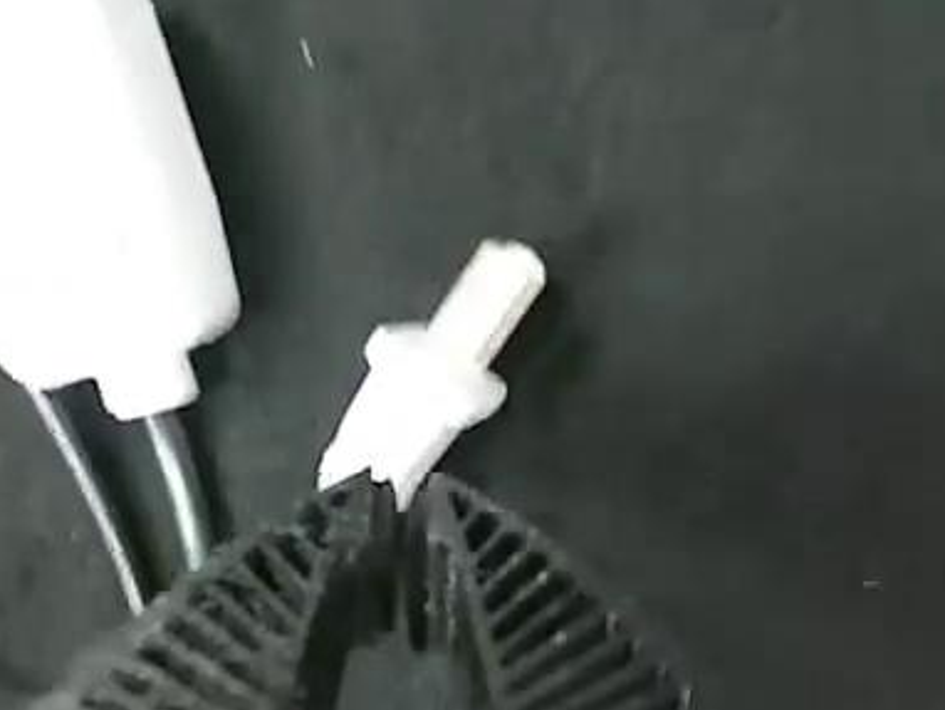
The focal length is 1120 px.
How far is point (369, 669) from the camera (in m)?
0.154
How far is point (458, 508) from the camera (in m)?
0.125
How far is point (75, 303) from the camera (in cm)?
14.1
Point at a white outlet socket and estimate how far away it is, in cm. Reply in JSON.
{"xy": [68, 169], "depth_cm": 13.6}
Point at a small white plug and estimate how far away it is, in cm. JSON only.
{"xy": [434, 372], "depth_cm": 13.2}
